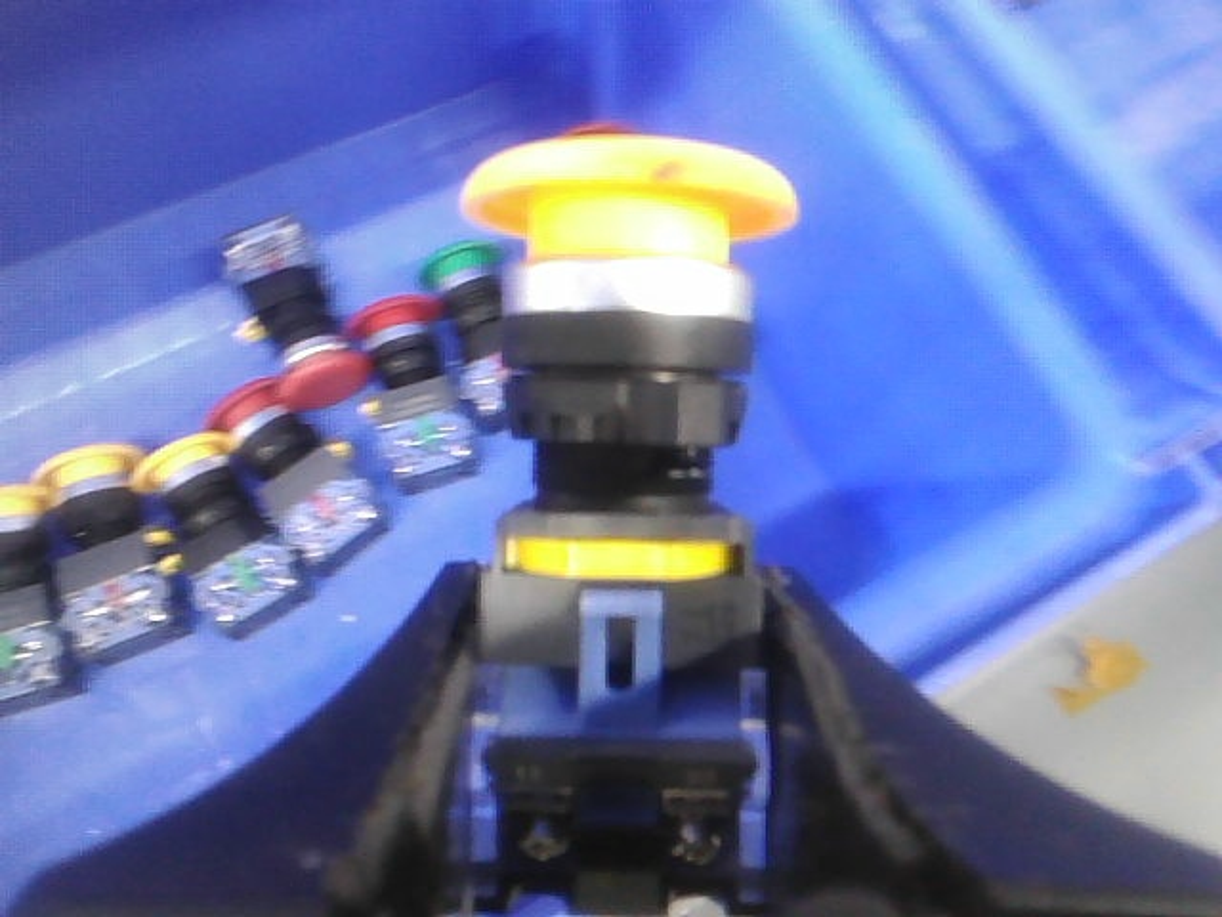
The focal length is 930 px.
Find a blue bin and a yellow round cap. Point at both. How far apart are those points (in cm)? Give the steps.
Blue bin: at (986, 383), depth ≈ 28.2 cm
Yellow round cap: at (587, 195), depth ≈ 8.7 cm
Gap in the image plane ≈ 11.5 cm
Depth gap = 28.2 − 8.7 = 19.5 cm
Straight-line distance = √(gap in the image plane² + depth gap²) = √(11.5² + 19.5²) = 22.6 cm
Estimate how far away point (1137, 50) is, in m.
0.515
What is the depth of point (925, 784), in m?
0.062
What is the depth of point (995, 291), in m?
0.264
